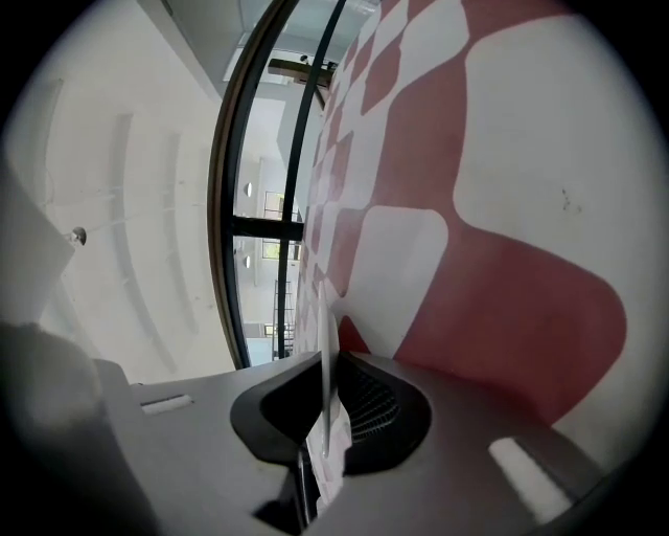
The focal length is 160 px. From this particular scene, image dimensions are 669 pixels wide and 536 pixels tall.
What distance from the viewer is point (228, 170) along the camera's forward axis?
342 millimetres

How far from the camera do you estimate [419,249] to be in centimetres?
6.7

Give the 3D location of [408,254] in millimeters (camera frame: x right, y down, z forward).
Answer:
(36, -7, 74)

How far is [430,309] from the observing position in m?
0.061

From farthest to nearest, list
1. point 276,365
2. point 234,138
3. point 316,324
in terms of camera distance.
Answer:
1. point 234,138
2. point 316,324
3. point 276,365

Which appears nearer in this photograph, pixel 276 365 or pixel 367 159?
pixel 276 365

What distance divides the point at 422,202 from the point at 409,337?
6.5cm

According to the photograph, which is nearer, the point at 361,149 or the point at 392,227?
the point at 392,227

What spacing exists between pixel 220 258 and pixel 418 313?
1.734 feet

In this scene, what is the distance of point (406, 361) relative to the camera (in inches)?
2.81

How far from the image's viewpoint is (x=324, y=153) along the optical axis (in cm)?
24.9

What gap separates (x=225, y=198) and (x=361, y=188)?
16.94 inches

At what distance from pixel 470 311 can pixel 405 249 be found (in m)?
0.042

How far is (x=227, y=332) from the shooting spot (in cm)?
52.6

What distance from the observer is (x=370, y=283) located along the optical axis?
106 millimetres

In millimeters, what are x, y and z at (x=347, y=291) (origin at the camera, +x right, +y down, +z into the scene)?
(11, 20, 140)

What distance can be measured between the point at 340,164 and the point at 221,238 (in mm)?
414

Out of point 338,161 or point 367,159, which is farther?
point 338,161

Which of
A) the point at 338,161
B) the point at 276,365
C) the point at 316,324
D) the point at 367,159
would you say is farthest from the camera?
the point at 316,324

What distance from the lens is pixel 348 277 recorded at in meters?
0.140

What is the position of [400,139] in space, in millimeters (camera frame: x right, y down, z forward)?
(39, -78, 75)

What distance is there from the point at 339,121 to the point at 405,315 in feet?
0.863

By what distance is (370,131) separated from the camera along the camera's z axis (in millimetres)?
106
